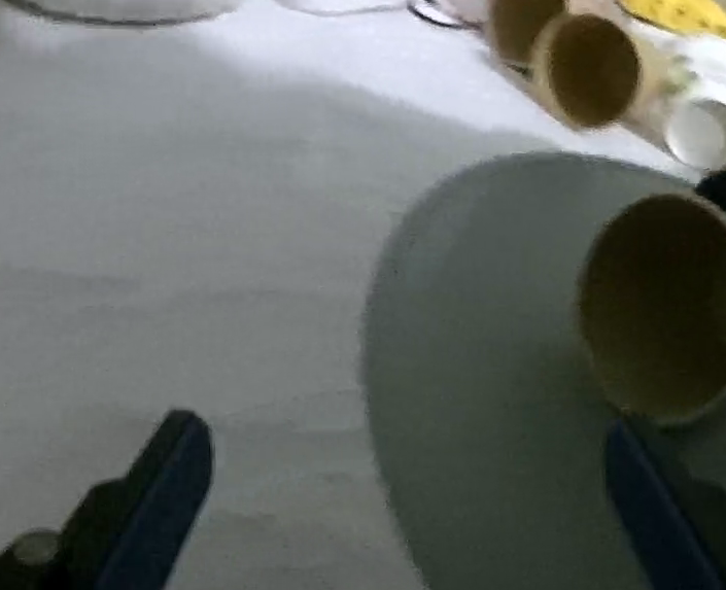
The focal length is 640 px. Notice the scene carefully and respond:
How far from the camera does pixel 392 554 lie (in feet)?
0.499

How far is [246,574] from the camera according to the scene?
13.9 cm

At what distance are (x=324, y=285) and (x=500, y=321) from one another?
6.3cm

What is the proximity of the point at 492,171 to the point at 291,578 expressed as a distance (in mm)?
206

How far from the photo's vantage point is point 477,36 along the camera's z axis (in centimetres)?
41.3

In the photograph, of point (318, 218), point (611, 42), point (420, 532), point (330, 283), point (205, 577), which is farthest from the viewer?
point (611, 42)

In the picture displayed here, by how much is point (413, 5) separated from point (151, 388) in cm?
35.6

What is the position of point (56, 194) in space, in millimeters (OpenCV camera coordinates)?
(-110, -35, 205)

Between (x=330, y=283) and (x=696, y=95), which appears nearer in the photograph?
(x=330, y=283)

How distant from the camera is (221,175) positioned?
0.773ft

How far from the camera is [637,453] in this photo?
3.83 inches

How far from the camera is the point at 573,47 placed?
35.3cm

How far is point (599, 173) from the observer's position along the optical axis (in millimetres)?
312

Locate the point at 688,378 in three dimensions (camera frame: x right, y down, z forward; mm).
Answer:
(118, 32, 208)

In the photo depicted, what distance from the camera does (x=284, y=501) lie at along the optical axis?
0.155 meters

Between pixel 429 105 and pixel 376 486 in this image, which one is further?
pixel 429 105

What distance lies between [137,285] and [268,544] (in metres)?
0.091

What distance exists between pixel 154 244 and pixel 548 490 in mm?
147

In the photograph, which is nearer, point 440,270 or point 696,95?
point 440,270

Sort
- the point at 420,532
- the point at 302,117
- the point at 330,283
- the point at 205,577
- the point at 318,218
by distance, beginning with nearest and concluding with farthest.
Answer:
the point at 205,577 < the point at 420,532 < the point at 330,283 < the point at 318,218 < the point at 302,117

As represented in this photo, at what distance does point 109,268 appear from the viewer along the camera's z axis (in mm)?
190

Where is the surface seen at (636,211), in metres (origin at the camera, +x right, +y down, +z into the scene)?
(0.093, -0.028, 0.198)

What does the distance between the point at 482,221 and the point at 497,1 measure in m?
0.218
